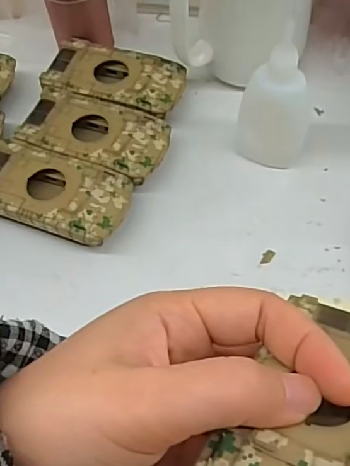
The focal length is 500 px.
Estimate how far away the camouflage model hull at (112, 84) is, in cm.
36.1
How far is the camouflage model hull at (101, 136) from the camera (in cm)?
33.7
